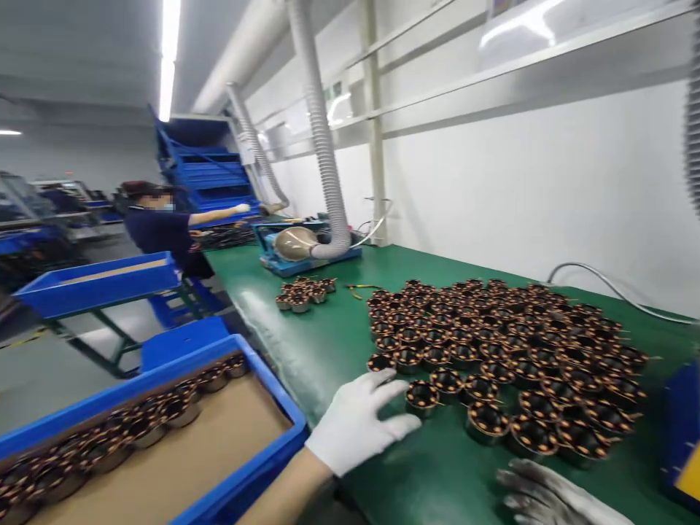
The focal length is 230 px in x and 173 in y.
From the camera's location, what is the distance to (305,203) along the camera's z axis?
1.873 m

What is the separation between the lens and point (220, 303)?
206.9cm

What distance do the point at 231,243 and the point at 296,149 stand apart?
928 mm

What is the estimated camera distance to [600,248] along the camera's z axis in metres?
0.806

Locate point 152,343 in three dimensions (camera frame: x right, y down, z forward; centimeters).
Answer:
(-83.3, 45.7, 108.8)

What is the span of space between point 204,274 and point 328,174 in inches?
72.81

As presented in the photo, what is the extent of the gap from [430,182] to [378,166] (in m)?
0.237

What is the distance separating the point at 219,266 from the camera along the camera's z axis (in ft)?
3.884

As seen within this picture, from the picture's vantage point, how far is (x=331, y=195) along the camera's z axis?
2.814 feet

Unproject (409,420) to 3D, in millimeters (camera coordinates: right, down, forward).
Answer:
(75, 262, 281)

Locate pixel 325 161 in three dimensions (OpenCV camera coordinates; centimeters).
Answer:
(-8.4, -48.3, 84.9)

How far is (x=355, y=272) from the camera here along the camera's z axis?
1.142 meters

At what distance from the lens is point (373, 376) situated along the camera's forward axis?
33.8 cm

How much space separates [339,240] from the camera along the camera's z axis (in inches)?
32.23

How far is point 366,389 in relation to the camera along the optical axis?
312 mm
